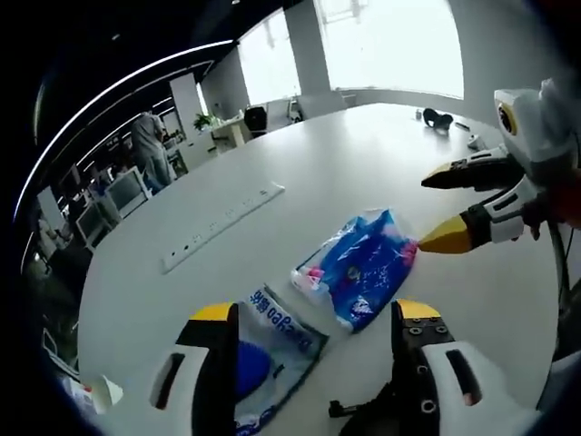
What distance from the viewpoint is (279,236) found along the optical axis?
0.290m

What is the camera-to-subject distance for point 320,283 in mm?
168

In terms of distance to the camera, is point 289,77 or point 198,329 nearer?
point 198,329

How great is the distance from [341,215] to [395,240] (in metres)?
0.104

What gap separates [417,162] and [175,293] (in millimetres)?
571

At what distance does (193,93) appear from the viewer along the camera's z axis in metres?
3.601

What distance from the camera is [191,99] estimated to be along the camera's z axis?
11.950ft

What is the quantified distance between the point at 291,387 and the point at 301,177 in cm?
39.5

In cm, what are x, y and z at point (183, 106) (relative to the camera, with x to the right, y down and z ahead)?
(-334.4, -312.1, 359.3)

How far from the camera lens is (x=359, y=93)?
1901mm

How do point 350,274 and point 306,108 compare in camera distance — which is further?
point 306,108

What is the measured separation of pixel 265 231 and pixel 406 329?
0.262m

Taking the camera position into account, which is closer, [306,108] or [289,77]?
[306,108]

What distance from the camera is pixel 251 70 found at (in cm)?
285.0

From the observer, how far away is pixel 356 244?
0.680 ft

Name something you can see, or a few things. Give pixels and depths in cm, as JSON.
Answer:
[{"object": "long white power strip", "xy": [222, 227], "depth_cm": 33.7}]

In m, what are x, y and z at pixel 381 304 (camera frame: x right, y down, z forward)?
(0.074, 0.082, 0.173)

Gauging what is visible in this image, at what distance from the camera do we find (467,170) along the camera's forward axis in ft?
0.512
